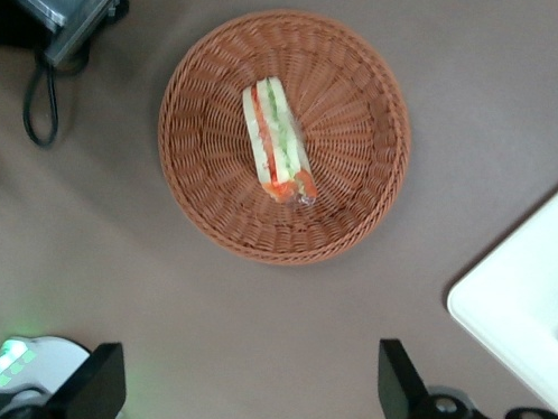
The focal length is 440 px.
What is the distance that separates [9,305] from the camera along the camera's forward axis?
688 millimetres

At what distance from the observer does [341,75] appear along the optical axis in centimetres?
51.8

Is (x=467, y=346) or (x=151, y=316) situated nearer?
(x=467, y=346)

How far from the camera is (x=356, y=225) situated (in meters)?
0.52

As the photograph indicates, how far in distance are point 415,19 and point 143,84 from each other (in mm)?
347

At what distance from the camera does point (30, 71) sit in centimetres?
59.0

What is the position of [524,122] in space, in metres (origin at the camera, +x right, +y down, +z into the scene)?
(0.299, -0.105, 0.503)

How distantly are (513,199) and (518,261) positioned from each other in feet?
0.27

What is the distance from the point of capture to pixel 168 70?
561mm

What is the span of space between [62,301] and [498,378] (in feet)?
2.11

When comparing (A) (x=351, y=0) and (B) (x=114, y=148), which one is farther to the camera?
(B) (x=114, y=148)

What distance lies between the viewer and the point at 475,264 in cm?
55.7

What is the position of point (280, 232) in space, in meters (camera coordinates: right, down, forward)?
(0.003, 0.030, 0.566)

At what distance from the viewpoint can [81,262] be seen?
65.1cm

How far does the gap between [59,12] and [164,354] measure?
47.6cm

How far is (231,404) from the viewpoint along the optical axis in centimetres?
67.3

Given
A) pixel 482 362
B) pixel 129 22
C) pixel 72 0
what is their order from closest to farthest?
pixel 72 0
pixel 129 22
pixel 482 362

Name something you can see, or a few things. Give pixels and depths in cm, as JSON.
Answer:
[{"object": "basket", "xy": [364, 119], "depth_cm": 52.4}, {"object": "tray", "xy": [532, 299], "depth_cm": 55.4}]
